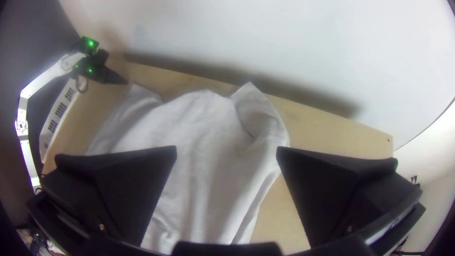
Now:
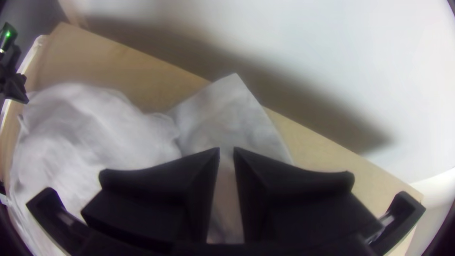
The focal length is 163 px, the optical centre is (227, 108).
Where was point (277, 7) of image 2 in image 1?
[263, 49]
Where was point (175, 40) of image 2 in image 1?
[211, 70]
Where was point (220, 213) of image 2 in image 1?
[252, 131]
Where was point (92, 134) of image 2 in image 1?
[196, 109]
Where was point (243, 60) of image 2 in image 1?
[253, 76]
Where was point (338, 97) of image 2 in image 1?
[307, 86]
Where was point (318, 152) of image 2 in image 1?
[288, 106]
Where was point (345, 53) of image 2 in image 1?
[300, 62]
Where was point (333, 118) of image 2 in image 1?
[312, 100]
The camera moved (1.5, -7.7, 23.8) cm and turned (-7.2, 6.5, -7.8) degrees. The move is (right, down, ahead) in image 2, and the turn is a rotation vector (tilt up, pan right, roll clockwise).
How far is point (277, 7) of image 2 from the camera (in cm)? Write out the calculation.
In image 1: (263, 49)
Lens distortion: too large to triangulate
Estimated depth ≈ 16.8 cm
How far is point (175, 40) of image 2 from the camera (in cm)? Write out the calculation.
In image 1: (211, 70)
Lens distortion: too large to triangulate
Estimated depth ≈ 32.0 cm
